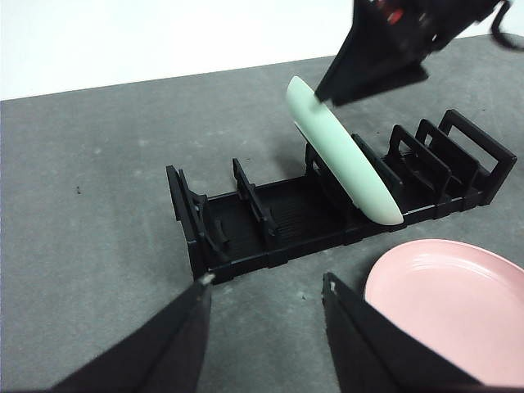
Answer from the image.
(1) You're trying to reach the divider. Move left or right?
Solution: right
